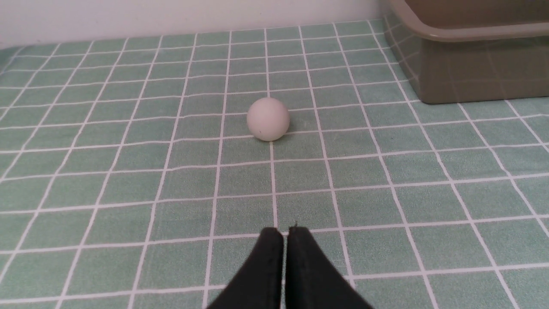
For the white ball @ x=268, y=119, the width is 39 millimetres.
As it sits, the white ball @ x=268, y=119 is 34 millimetres tall.
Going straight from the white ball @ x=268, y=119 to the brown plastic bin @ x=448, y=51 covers 172 millimetres.
